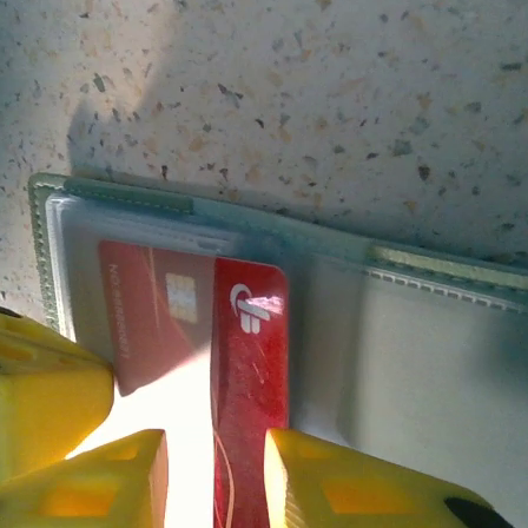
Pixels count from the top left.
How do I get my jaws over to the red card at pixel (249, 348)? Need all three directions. right 0.007 metres, up 0.017 metres, forward 0.012 metres
